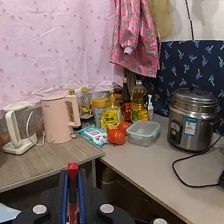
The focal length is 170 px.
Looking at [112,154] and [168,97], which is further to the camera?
[168,97]

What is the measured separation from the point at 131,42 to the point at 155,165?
69.0 cm

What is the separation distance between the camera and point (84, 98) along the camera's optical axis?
3.551ft

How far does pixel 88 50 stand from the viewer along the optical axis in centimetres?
105.7

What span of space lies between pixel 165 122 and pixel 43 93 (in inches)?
31.07

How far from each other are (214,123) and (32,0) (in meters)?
1.086

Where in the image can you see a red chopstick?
[72,213]

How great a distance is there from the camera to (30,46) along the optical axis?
79.6 centimetres

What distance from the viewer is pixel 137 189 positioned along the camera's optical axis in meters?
0.778

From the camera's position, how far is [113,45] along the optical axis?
3.319 ft

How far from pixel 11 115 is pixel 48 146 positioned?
0.792ft

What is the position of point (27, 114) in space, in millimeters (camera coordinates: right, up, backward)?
(-406, -5, -765)

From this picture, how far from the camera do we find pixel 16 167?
0.611 m

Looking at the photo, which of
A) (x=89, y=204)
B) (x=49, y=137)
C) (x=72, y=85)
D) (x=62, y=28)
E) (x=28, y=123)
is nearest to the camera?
(x=89, y=204)

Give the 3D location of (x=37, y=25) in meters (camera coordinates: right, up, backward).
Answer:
(-0.371, 0.485, -0.793)

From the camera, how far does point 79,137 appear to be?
2.879 feet

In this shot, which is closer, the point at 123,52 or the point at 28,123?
the point at 28,123

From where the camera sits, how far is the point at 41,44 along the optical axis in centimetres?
83.1
